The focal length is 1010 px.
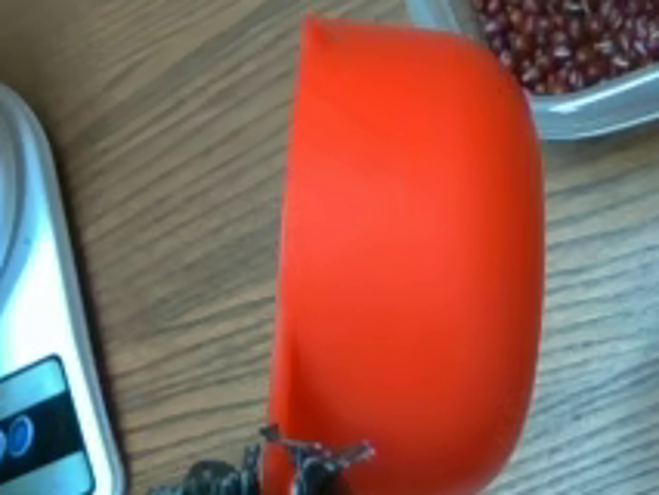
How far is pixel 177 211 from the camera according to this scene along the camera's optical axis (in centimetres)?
40.8

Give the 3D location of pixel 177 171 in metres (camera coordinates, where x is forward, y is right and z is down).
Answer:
(0.413, -0.063, -0.032)

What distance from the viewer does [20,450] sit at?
394mm

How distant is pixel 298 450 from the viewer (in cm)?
9.5

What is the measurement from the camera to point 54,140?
1.459ft

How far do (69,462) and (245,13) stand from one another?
192 mm

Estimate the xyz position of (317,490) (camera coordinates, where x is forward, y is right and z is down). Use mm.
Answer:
(87, -1, 20)

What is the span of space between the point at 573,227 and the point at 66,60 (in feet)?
0.80

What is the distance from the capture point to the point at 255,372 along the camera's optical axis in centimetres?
37.9

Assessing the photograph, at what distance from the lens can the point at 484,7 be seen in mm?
323

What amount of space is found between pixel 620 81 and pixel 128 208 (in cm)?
22.3

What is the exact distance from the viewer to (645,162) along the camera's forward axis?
13.17 inches

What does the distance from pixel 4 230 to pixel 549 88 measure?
223 mm

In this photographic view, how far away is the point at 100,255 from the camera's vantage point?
16.55 inches

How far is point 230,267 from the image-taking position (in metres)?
0.39

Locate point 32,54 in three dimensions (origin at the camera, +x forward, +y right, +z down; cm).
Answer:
(46.2, -14.0, -9.1)
